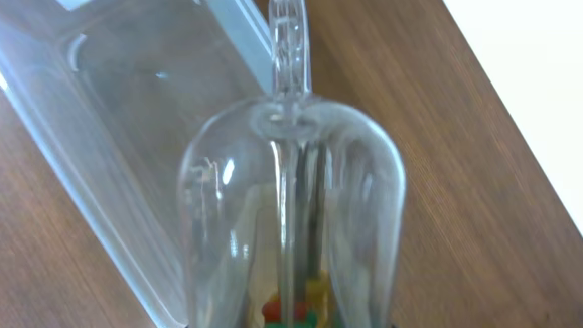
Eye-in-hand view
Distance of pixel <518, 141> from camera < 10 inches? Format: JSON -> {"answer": false}
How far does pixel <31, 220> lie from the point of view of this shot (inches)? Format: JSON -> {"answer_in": 12.4}
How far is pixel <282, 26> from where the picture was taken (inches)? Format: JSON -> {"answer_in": 14.0}
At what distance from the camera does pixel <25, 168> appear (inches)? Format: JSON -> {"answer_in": 12.5}
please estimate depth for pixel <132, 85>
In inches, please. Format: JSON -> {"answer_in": 13.1}
